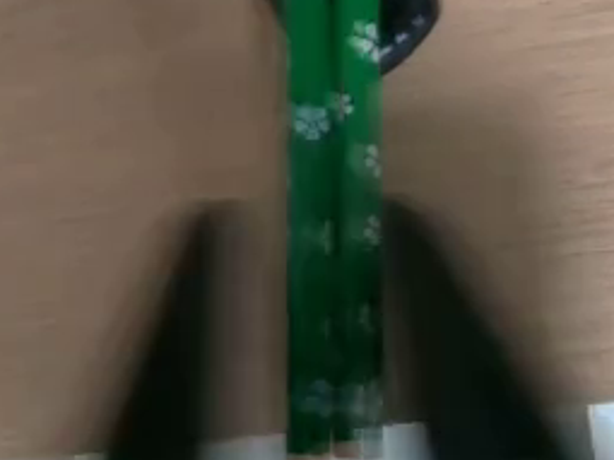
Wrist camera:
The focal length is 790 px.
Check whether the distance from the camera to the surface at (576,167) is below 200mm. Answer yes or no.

yes

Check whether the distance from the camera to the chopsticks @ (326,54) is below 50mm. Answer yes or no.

no

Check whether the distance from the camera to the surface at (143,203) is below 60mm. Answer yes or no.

no

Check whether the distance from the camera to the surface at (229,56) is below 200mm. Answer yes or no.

yes

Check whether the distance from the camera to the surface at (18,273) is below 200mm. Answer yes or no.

yes

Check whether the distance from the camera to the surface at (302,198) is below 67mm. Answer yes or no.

no

